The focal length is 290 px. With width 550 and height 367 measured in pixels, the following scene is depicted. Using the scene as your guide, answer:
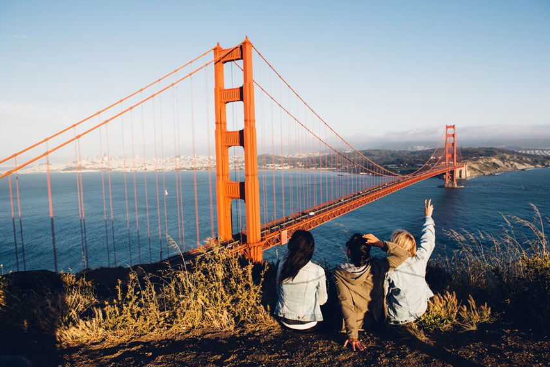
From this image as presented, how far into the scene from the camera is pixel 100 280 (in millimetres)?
7008

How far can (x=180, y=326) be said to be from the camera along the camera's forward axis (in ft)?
10.4

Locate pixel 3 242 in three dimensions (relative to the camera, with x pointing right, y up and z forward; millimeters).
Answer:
(-28722, -6284, 31395)

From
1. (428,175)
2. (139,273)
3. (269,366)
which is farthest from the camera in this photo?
(428,175)

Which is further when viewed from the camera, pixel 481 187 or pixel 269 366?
pixel 481 187

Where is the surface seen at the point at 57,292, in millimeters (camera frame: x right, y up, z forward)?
(-3604, -1800, 4901)

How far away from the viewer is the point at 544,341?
8.78 ft

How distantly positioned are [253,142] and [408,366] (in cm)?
1079

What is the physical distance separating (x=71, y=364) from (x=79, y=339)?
46 cm

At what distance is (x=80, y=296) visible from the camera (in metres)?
4.29

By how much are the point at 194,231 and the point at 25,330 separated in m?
30.6

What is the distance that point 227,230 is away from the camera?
13945 millimetres

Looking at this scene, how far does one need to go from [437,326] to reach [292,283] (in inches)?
64.9

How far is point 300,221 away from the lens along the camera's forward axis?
752 inches

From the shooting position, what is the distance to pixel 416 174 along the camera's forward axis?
214ft

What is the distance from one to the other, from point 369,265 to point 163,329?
7.40 ft

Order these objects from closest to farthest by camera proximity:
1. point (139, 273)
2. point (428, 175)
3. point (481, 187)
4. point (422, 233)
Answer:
point (422, 233) < point (139, 273) < point (428, 175) < point (481, 187)

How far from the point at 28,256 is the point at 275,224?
80.4 ft

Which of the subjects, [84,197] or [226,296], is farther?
[84,197]

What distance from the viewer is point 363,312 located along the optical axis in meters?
2.78

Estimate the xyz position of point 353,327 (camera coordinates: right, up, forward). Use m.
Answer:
(0.71, -1.31, 2.66)

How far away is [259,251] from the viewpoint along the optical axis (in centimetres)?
1360

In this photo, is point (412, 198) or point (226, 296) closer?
point (226, 296)
